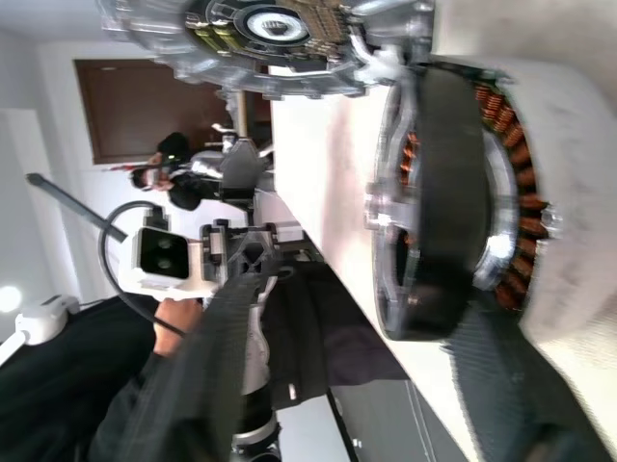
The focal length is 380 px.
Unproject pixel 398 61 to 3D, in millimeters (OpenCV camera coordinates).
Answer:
(25, -45, 100)

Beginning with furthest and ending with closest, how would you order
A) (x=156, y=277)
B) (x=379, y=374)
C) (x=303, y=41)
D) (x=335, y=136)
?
1. (x=379, y=374)
2. (x=335, y=136)
3. (x=156, y=277)
4. (x=303, y=41)

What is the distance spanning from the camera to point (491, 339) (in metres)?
0.073

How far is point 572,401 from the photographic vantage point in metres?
0.063

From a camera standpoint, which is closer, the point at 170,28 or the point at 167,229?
the point at 170,28

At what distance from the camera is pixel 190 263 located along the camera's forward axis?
0.282 m

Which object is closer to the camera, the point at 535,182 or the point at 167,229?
the point at 535,182

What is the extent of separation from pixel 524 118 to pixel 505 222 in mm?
25

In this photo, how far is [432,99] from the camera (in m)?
0.089

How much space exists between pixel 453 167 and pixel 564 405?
0.159 ft

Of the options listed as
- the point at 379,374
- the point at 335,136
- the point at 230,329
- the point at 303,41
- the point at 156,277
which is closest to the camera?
the point at 230,329

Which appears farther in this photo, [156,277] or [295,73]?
[156,277]

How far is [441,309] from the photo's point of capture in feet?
0.286

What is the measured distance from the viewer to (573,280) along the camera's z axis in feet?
0.287

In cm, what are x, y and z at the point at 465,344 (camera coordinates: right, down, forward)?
(3.5, 2.4, 8.1)

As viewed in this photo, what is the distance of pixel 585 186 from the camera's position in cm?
8.5

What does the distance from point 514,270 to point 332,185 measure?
1.039 ft

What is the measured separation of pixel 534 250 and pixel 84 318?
3.172 ft

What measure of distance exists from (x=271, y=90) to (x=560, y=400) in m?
0.120

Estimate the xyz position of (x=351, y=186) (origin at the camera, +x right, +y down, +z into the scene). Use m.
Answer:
(0.043, -0.040, 0.339)

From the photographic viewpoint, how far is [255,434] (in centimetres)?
35.9

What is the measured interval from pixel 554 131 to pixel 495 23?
3.04 inches

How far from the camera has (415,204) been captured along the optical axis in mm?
82
